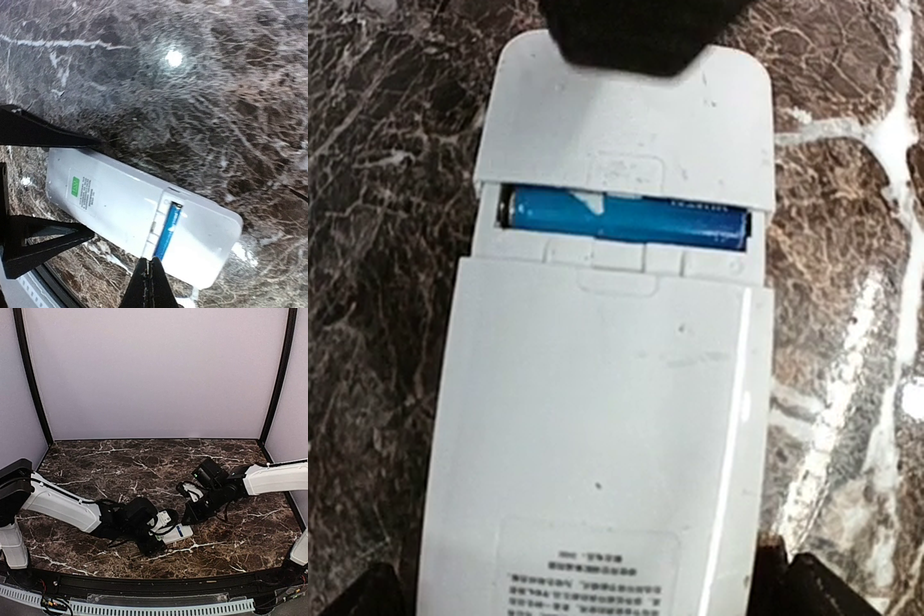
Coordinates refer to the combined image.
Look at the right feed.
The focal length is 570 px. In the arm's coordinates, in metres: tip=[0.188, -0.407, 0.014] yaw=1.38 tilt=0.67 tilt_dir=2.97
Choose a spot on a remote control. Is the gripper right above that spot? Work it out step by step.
Remote control: pixel (595, 440)
Going straight down, the gripper lands at: (593, 593)
Error right in the picture: about 0.002 m
Error up in the picture: about 0.029 m
Picture right, in the arm's axes = (cos(yaw), sin(yaw)) = (cos(1.38), sin(1.38)) = (0.190, 0.982)
Picture up, in the arm's axes = (-sin(yaw), cos(yaw)) = (-0.982, 0.190)
Move = error right * picture right + error up * picture up = 0.002 * (0.190, 0.982) + 0.029 * (-0.982, 0.190) = (-0.028, 0.007) m
Goal = tip + move = (0.188, -0.407) + (-0.028, 0.007) = (0.160, -0.400) m
Length of the move = sqrt((-0.028)^2 + 0.007^2) = 0.029 m
Lined up (within 0.02 m)? 0.029 >= 0.02, so no
